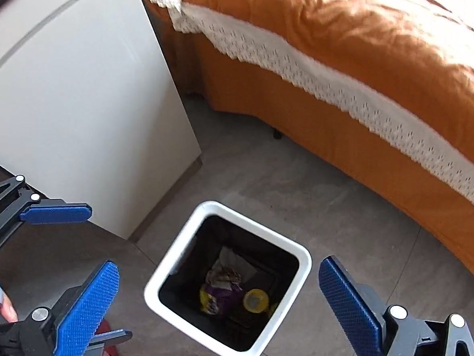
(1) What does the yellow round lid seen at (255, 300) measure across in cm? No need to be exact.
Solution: I'd put it at 6 cm.
